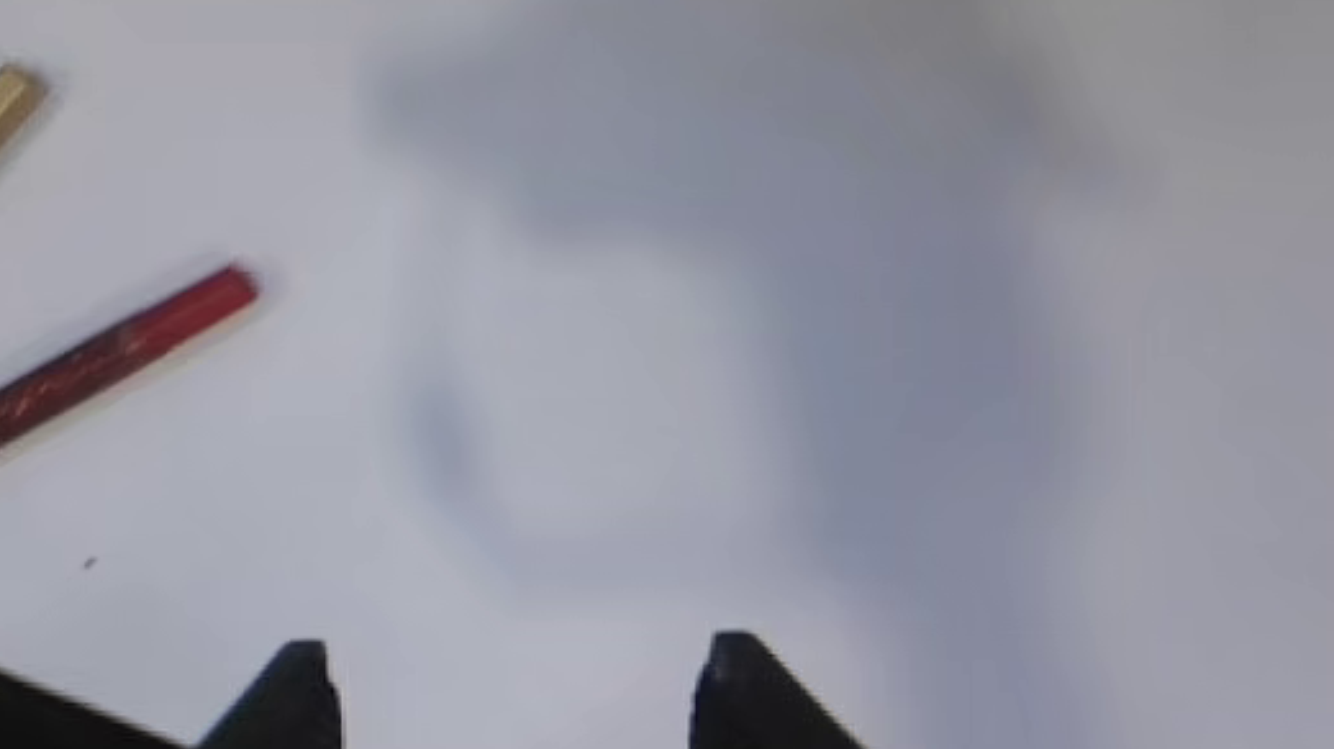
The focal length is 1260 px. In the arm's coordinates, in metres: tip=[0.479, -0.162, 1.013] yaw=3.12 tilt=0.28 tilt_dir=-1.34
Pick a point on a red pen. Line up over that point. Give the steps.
Red pen: pixel (96, 365)
Where the gripper would land: (553, 379)
Error right in the picture ~ -0.122 m
Error up in the picture ~ 0.004 m
Picture right, in the arm's axes = (cos(yaw), sin(yaw)) = (cos(3.12), sin(3.12)) = (-1.000, 0.022)
Picture up, in the arm's axes = (-sin(yaw), cos(yaw)) = (-0.022, -1.000)
Move = error right * picture right + error up * picture up = -0.122 * (-1.000, 0.022) + 0.004 * (-0.022, -1.000) = (0.122, -0.007) m
Goal = tip + move = (0.479, -0.162) + (0.122, -0.007) = (0.601, -0.169) m
Distance to move = sqrt(0.122**2 + (-0.007)**2) = 0.122 m
Lined up to begin with (within 0.02 m)? 0.122 >= 0.02, so no
